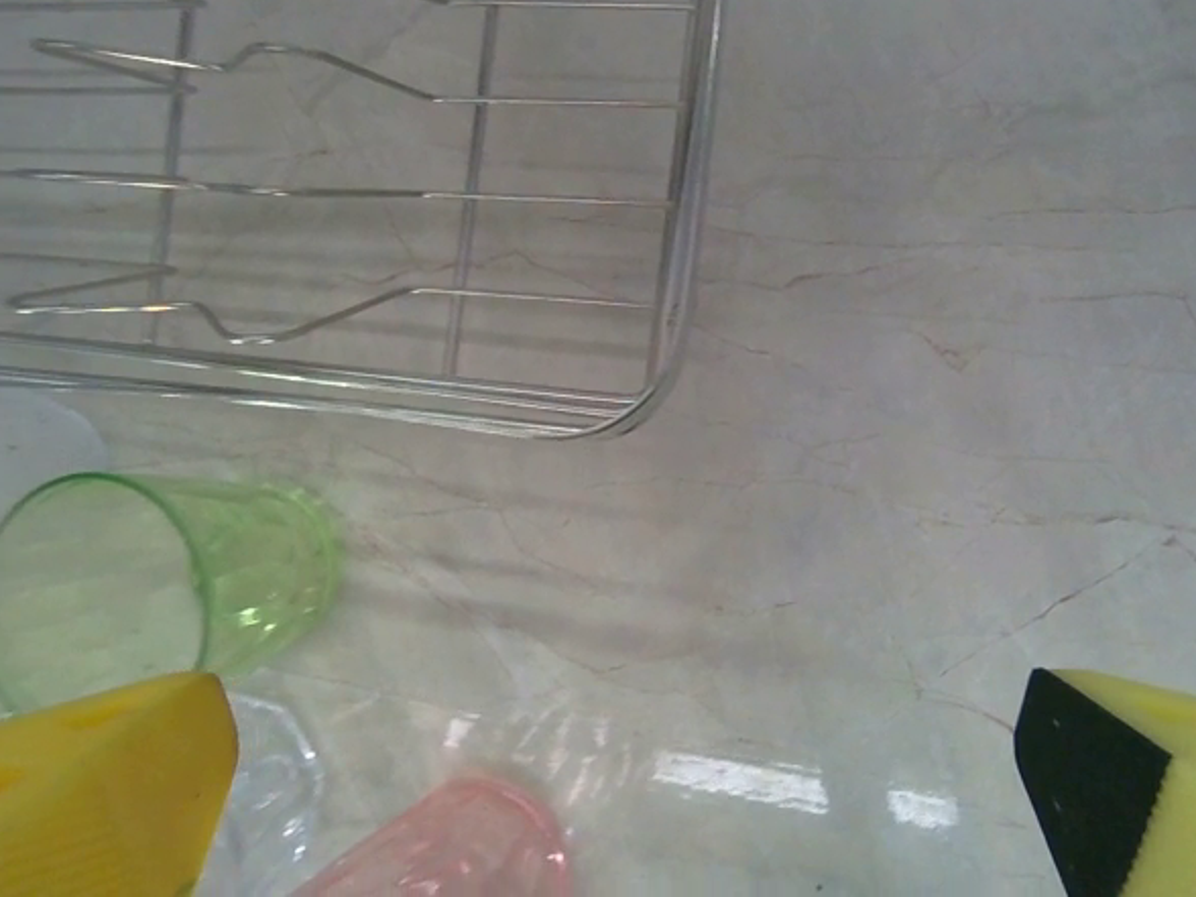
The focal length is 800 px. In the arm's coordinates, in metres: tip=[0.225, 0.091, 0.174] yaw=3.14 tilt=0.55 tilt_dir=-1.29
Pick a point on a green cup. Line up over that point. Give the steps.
Green cup: at (114, 580)
Spot straight below the gripper: (712, 555)
Gap right in the picture ≈ -0.190 m
Gap up in the picture ≈ -0.006 m
Picture right, in the arm's axes = (cos(yaw), sin(yaw)) = (cos(3.14), sin(3.14)) = (-1.000, 0.002)
Picture up, in the arm's axes = (-sin(yaw), cos(yaw)) = (-0.002, -1.000)
Move = gap right · picture right + gap up · picture up = -0.190 · (-1.000, 0.002) + (-0.006) · (-0.002, -1.000) = (0.190, 0.006) m
Goal = tip + move = (0.225, 0.091) + (0.190, 0.006) = (0.415, 0.097) m
Distance to move = √(0.190² + 0.006²) = 0.190 m
Already lined up (within 0.02 m)? 0.190 ≥ 0.02, so no
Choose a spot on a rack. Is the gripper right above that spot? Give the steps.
Rack: at (466, 338)
Spot straight below the gripper: (712, 555)
Gap right in the picture ≈ -0.081 m
Gap up in the picture ≈ 0.073 m
Picture right, in the arm's axes = (cos(yaw), sin(yaw)) = (cos(3.14), sin(3.14)) = (-1.000, 0.002)
Picture up, in the arm's axes = (-sin(yaw), cos(yaw)) = (-0.002, -1.000)
Move = gap right · picture right + gap up · picture up = -0.081 · (-1.000, 0.002) + 0.073 · (-0.002, -1.000) = (0.081, -0.073) m
Goal = tip + move = (0.225, 0.091) + (0.081, -0.073) = (0.306, 0.018) m
Distance to move = √(0.081² + (-0.073)²) = 0.109 m
Lined up (within 0.02 m)? 0.109 ≥ 0.02, so no
